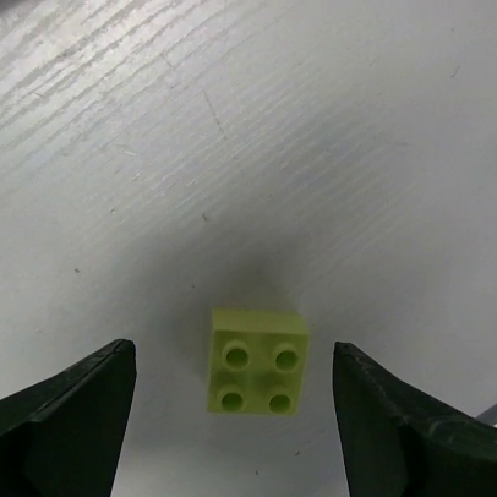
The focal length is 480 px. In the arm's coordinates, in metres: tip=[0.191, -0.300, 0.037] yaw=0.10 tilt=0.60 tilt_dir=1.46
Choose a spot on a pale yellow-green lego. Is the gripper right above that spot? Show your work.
Pale yellow-green lego: at (256, 348)
Going straight down, the gripper lands at: (230, 347)
Error right in the picture: about 0.009 m
Error up in the picture: about -0.001 m
Picture right, in the arm's axes = (cos(yaw), sin(yaw)) = (cos(0.10), sin(0.10)) = (0.995, 0.100)
Picture up, in the arm's axes = (-sin(yaw), cos(yaw)) = (-0.100, 0.995)
Move = error right * picture right + error up * picture up = 0.009 * (0.995, 0.100) + (-0.001) * (-0.100, 0.995) = (0.009, 0.000) m
New position = tip + move = (0.191, -0.300) + (0.009, 0.000) = (0.200, -0.300) m
Distance to move = sqrt(0.009^2 + 0.000^2) = 0.009 m
Lined up (within 0.02 m)? 0.009 < 0.02, so yes
